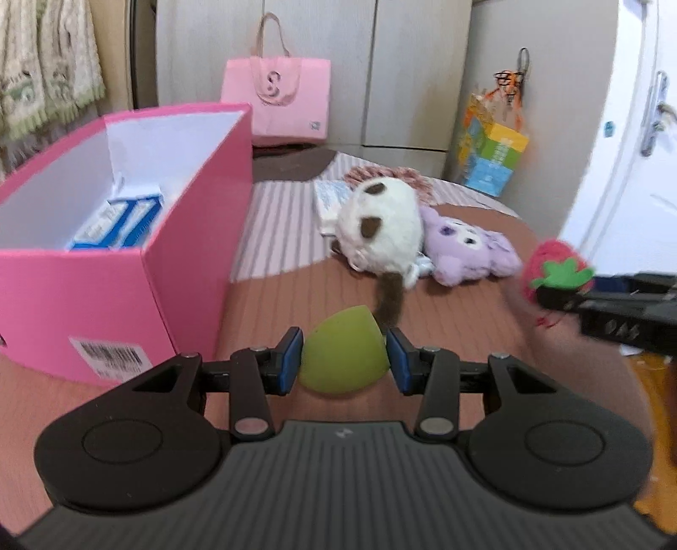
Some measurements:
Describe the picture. A black gripper holds something green over a brown and striped bed with soft toys and a pink box on it, while another gripper on the right holds a strawberry-like toy.
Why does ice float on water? Ice floats because it is less dense than liquid water.
Find the depth of the pink box seen at (185, 237). Measure in cm. Tell me briefly. It's about 14 cm away.
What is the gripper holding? It is holding a rounded green object between its two black fingers.
Estimate depth: point (562, 59). Measure in cm. Tell me briefly. Roughly 48 cm from the viewpoint.
What's the distance from my viewpoint to the white plush seen at (385, 228)? Measure in cm. Tell me briefly. Maybe 24 cm.
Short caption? Robot gripper in a bedroom
